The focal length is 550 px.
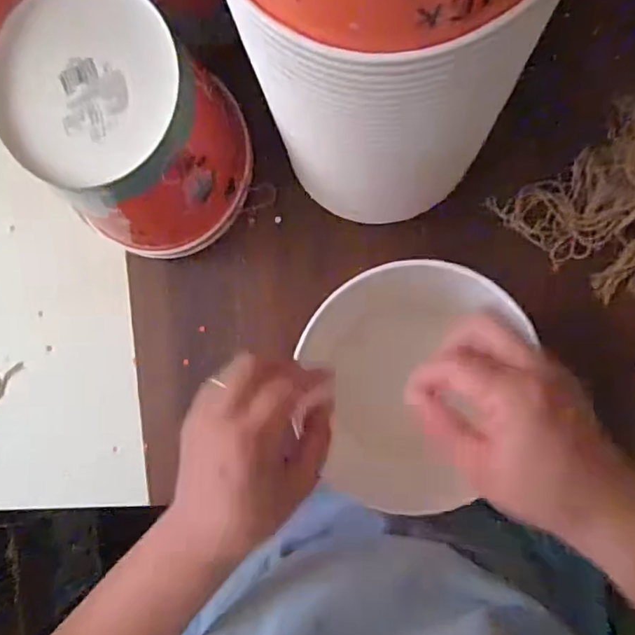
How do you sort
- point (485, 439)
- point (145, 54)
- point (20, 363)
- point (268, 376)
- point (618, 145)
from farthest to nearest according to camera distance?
point (20, 363) → point (618, 145) → point (145, 54) → point (268, 376) → point (485, 439)

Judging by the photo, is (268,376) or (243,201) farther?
(243,201)

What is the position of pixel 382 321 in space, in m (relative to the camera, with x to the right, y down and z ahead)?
(0.056, 0.007, 0.505)

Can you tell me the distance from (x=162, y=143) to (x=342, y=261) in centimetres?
19.8

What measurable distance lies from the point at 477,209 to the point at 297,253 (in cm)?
15.8

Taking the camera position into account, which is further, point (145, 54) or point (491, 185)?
point (491, 185)

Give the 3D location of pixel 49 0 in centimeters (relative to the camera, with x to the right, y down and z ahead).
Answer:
(-18.0, -20.6, 40.0)

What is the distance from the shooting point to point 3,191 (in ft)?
1.83

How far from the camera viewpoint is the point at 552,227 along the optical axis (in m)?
0.49

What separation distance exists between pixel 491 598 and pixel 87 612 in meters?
0.23

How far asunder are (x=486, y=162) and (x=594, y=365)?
19.5 centimetres

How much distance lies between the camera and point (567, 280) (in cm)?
49.6

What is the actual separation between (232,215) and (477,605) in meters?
0.37

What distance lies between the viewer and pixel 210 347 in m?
0.51

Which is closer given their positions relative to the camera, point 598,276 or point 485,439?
point 485,439

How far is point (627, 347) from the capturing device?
1.604ft

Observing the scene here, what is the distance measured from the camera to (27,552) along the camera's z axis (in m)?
0.53

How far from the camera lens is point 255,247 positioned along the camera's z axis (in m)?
0.52

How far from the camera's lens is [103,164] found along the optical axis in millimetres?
383

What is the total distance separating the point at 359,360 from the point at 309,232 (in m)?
0.12

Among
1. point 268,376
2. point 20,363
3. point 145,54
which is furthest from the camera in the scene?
point 20,363

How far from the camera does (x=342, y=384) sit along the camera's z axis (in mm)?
504

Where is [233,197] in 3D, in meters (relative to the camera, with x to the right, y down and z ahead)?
(-0.075, -0.100, 0.502)
